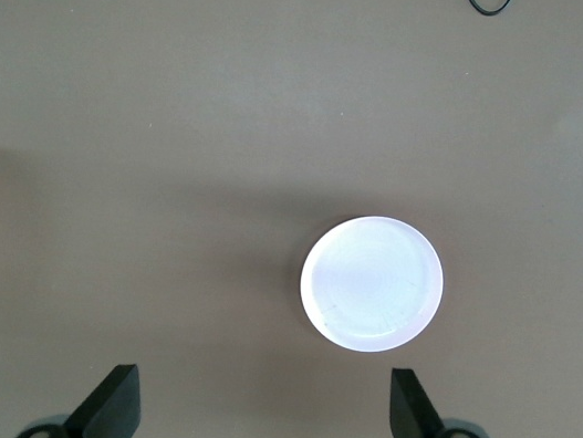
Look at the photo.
Question: Next, the distance between the point at (242, 232) and the point at (259, 185). (Unit: cm)
Answer: About 6.6 cm

Question: how far away is the point at (281, 7) from the camera in this shot
(Unit: cm)
Answer: About 51.2 cm

Question: Distance of the point at (242, 232) from the lens, in cm?
Answer: About 56.3 cm

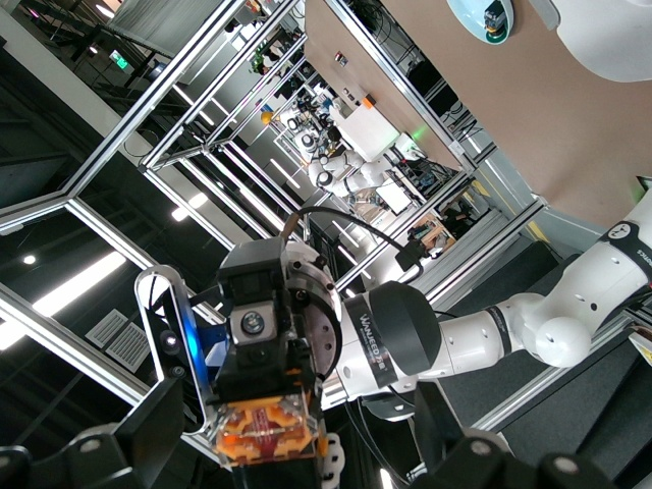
Question: Next, the distance between the point at (225, 73) and the point at (158, 84). (Unit: cm)
Answer: About 76.8 cm

Question: how far away is the point at (384, 329) from the camera in this shot
(Unit: cm)
Answer: About 39.3 cm

Question: Distance of the point at (280, 241) from the lens, in cm?
Answer: About 22.8 cm

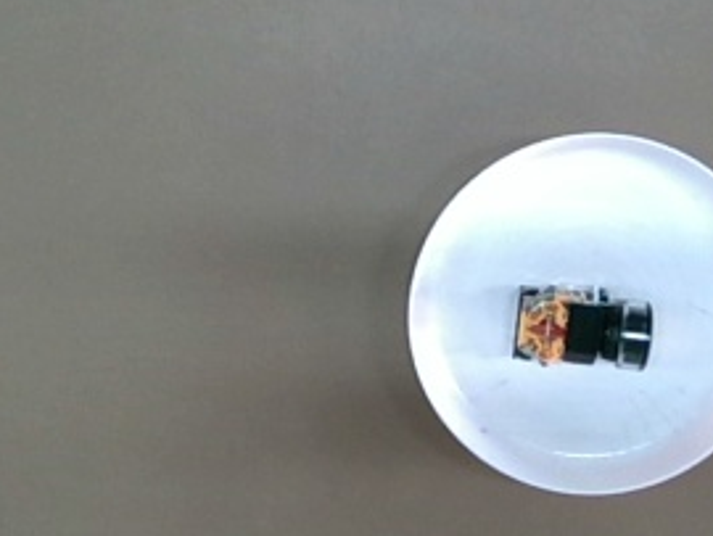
Question: Next, the distance between the point at (595, 392) and the point at (524, 302). (Unit: cm)
Answer: About 6.5 cm

Question: how far away is the point at (595, 392) from the camera in this shot
(Unit: cm)
Answer: About 52.3 cm

Question: Distance of the point at (365, 479) from the lens, in cm?
Answer: About 55.0 cm

